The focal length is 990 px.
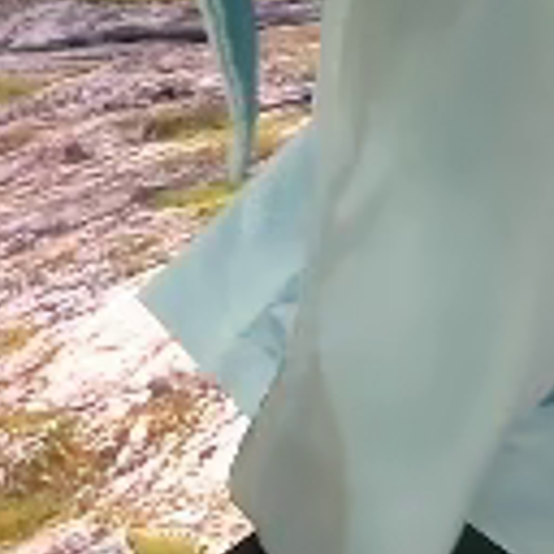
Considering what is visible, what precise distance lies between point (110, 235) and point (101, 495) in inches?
6.37

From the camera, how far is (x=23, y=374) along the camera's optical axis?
596mm

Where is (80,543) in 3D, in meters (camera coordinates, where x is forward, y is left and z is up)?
(0.552, 0.111, -0.150)

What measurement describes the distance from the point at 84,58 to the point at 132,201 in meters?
0.115

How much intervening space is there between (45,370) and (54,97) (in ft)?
0.617

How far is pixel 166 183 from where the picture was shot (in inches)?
24.82

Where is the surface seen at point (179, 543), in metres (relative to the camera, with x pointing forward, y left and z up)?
(0.544, 0.054, -0.148)

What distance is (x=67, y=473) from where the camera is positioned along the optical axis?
0.569 m

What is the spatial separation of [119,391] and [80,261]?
0.290 ft

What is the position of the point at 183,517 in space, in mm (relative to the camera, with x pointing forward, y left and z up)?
(549, 52, -135)

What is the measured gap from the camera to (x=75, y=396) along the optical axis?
0.586m

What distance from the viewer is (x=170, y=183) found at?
63.0cm

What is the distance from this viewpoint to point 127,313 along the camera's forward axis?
0.601 metres

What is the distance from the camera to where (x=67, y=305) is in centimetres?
60.8

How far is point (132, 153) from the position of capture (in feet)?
2.107

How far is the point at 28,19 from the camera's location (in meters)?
0.697

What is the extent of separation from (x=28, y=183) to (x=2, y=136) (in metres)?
0.041

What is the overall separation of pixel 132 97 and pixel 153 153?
0.151ft
